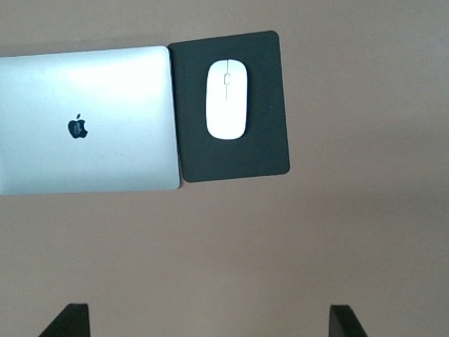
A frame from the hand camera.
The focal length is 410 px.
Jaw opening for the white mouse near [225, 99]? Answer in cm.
roughly 6 cm

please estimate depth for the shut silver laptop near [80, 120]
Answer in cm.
The depth is 61 cm.

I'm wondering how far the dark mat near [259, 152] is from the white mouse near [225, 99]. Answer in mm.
approx 93 mm

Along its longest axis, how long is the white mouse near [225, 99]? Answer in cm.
I make the white mouse near [225, 99] about 11 cm.

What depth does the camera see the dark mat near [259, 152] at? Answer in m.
Estimated at 0.61 m.

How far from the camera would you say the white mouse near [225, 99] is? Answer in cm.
Somewhere near 58 cm.

